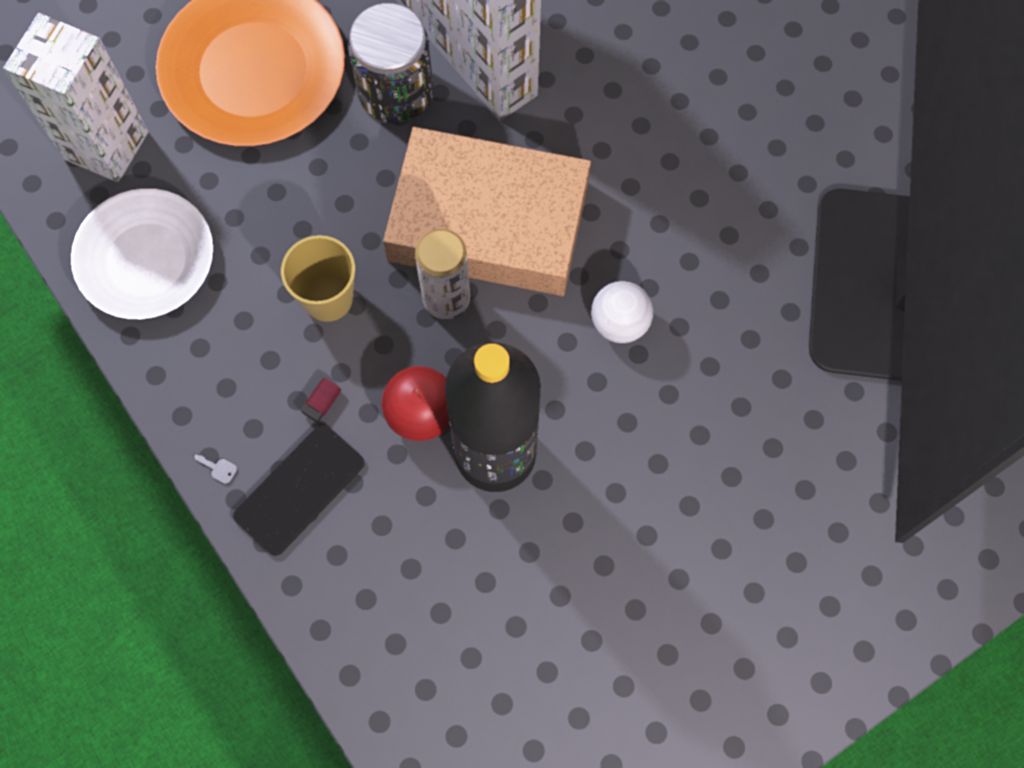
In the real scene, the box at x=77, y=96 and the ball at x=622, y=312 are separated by 0.61 metres, point to point.
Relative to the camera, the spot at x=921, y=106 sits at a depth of 1.49 metres.
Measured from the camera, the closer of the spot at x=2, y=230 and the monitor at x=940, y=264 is the monitor at x=940, y=264.
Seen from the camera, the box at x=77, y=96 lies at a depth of 1.43 metres.
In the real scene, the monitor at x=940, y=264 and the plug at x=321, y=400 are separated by 0.65 metres, point to point.
